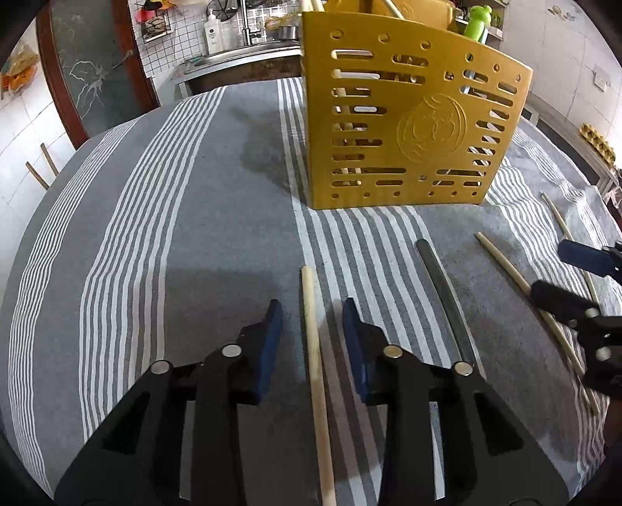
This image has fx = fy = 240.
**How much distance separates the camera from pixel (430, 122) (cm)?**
11.3

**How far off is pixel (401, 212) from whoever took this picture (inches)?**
6.2

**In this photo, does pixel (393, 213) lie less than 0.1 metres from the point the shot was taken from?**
No.

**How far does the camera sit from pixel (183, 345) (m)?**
0.109

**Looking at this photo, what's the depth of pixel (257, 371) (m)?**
0.070

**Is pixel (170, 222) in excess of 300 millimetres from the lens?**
No.

